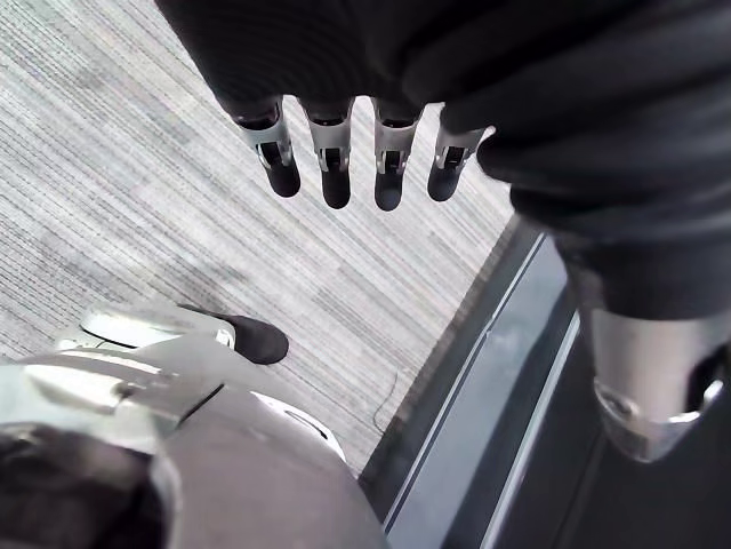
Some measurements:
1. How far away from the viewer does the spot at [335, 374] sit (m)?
0.619 m.
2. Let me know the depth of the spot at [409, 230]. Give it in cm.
70.6 cm.
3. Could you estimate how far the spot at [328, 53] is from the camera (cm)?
6.9 cm.
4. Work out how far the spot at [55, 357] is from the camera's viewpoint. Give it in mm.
147 mm.
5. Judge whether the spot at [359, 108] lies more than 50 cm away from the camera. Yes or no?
Yes.
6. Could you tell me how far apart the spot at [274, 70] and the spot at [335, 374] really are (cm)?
58.4 cm.
